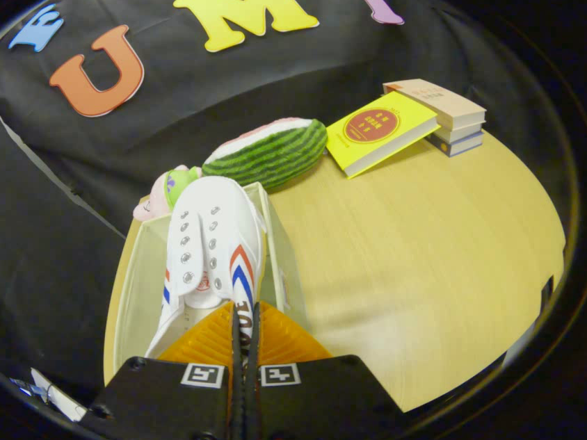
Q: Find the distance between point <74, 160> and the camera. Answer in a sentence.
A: It's about 46.6 centimetres away.
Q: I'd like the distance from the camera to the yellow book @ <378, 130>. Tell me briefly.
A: 44.2 centimetres from the camera.
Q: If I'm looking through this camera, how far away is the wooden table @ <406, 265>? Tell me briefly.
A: Approximately 31.7 centimetres.
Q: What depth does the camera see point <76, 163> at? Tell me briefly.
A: Looks like 47.6 centimetres.
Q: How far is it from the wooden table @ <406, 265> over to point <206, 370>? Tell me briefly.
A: About 33.2 centimetres apart.
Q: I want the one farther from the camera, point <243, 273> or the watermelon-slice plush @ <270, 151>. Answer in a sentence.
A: That's the watermelon-slice plush @ <270, 151>.
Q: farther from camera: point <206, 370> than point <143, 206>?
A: No
